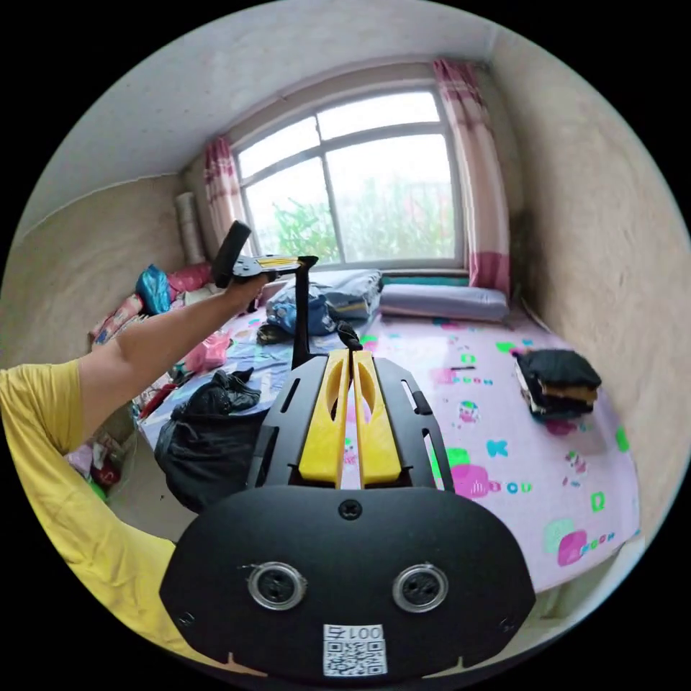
Which is nearest the camera out of the surface at column 288, row 425 and the surface at column 471, row 496?
A) the surface at column 471, row 496
B) the surface at column 288, row 425

B

Compute the depth of the surface at column 233, row 185 in camera coordinates.
A) 179 cm
B) 853 cm
C) 82 cm
D) 391 cm

A

I'd like the distance from the camera to the surface at column 422, row 244.
A) 187 cm
B) 133 cm

A

For this image, determine the depth of the surface at column 509, row 455.
A) 24 cm
B) 48 cm

B

Okay, the surface at column 198, row 217 versus the surface at column 435, row 193: which one's closer to the camera?
A) the surface at column 198, row 217
B) the surface at column 435, row 193

B

So how far is the surface at column 288, row 425 from the surface at column 471, row 496?
A) 107 cm
B) 63 cm

B

